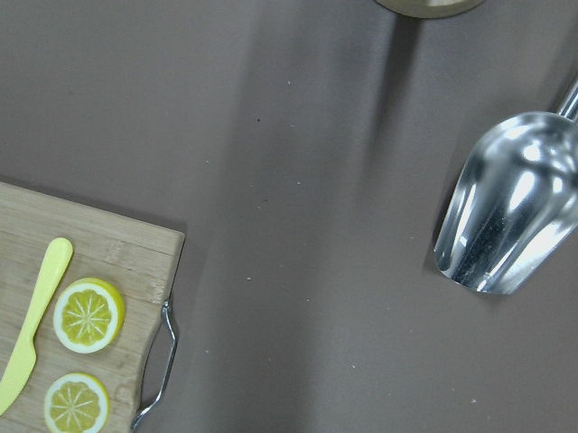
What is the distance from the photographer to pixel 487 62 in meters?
0.362

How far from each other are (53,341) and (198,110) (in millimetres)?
243

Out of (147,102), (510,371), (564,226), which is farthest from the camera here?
(147,102)

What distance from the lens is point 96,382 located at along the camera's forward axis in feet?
1.176

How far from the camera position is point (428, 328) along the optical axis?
0.356m

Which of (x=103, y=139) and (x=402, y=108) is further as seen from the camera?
(x=103, y=139)

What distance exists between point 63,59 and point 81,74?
0.024 meters

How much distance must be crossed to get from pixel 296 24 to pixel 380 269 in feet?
0.763

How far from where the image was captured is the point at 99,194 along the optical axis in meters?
0.389

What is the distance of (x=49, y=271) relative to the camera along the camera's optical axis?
0.364 meters

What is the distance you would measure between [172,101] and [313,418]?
31.0cm

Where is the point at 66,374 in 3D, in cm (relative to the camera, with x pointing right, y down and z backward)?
(-19.6, 14.0, -36.4)

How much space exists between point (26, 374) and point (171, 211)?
189 mm

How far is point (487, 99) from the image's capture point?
0.360m

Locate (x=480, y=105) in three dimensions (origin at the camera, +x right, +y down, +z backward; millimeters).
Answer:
(164, -95, -361)

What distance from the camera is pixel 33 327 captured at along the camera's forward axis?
364mm

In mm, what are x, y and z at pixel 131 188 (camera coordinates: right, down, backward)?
(-147, -24, -386)

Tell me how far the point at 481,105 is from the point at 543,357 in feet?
0.719

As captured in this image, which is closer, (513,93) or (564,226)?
(564,226)

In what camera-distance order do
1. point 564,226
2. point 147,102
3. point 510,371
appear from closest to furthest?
point 564,226
point 510,371
point 147,102

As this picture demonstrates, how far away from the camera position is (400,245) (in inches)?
14.23

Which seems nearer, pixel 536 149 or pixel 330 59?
pixel 536 149

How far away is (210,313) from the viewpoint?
0.374 metres
